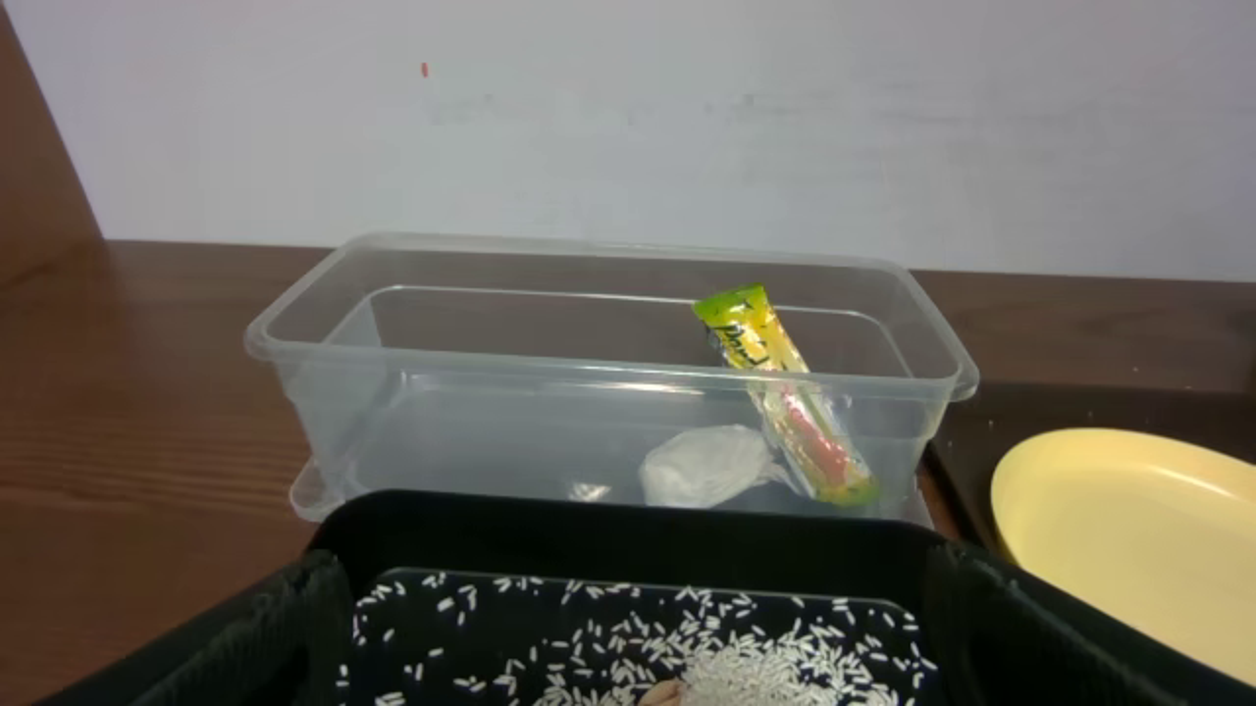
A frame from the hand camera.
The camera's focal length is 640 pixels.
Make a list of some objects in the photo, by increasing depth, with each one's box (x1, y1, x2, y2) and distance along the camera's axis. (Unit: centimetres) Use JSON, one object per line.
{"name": "clear plastic container", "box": [245, 233, 977, 520], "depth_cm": 27.2}
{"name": "white plastic bag", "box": [640, 426, 789, 508], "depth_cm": 30.8}
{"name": "yellow plate", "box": [991, 429, 1256, 684], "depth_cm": 31.8}
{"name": "green yellow snack packet", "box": [693, 284, 877, 506], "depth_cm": 33.7}

